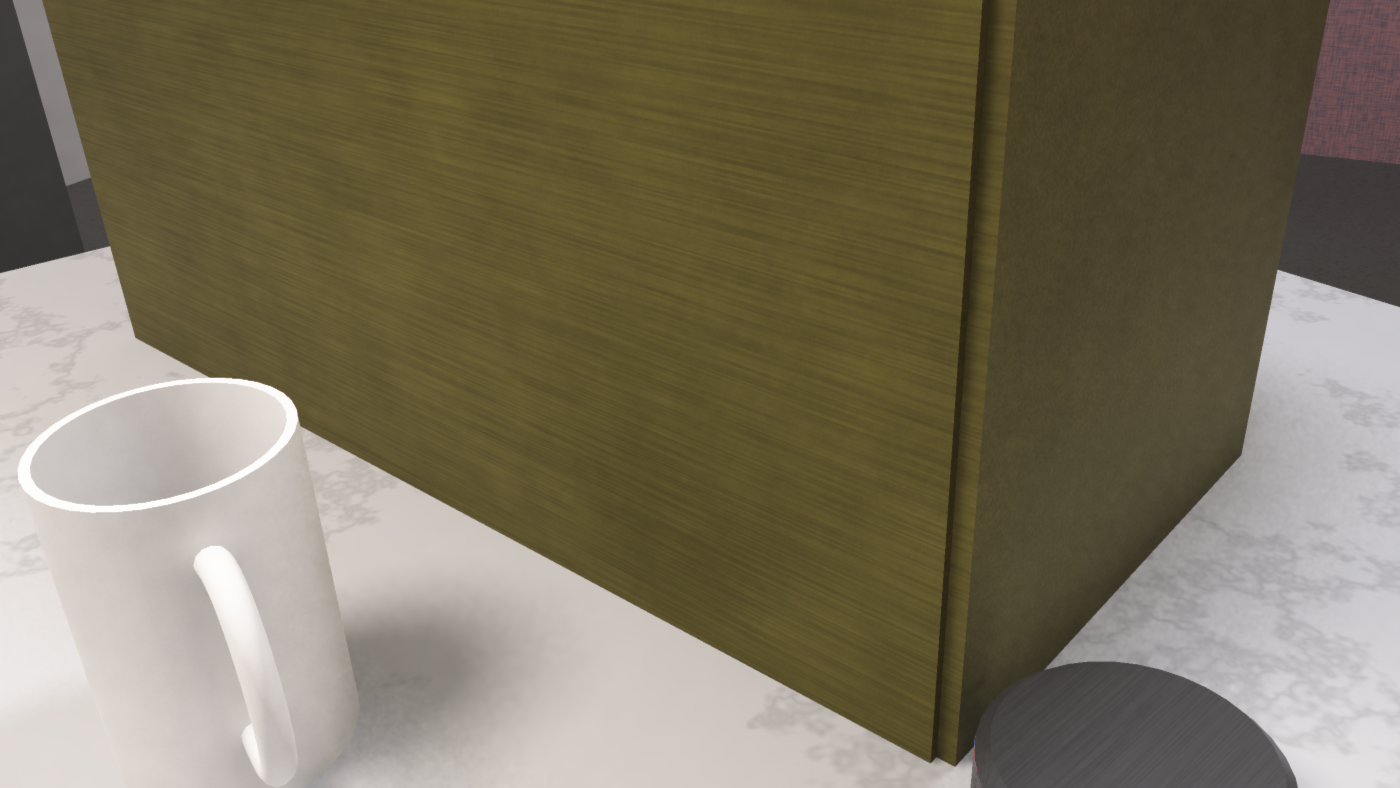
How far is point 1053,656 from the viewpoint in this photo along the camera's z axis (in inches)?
16.97

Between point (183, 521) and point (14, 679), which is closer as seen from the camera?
point (183, 521)

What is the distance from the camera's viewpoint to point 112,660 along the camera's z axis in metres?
0.357

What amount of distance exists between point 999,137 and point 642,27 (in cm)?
11.2

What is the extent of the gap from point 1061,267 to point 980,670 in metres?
0.126

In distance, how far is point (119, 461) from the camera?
15.48 inches

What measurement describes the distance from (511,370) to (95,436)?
14.0 centimetres

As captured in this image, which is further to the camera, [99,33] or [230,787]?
[99,33]

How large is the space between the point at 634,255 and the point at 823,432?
0.270ft

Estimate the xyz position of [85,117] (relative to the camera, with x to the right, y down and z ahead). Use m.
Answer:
(-0.304, -0.137, 0.624)

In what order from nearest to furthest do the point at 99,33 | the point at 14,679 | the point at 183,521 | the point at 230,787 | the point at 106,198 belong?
the point at 183,521 → the point at 230,787 → the point at 14,679 → the point at 99,33 → the point at 106,198

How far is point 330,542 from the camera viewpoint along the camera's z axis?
1.674ft

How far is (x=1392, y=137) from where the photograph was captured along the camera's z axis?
9.854 ft

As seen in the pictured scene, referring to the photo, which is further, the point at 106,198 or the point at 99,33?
the point at 106,198

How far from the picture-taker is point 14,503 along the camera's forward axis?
0.545m

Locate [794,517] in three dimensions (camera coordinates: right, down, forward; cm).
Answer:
(2.9, 3.8, 39.0)

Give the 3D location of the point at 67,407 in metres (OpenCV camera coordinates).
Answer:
(-0.312, 0.007, 0.622)

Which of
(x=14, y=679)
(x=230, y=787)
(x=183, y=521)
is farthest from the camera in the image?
(x=14, y=679)

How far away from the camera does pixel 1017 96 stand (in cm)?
29.4

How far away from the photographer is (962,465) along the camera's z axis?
1.123ft

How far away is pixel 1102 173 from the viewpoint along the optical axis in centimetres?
34.4

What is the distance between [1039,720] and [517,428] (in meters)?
0.217

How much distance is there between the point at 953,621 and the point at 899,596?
0.017 metres
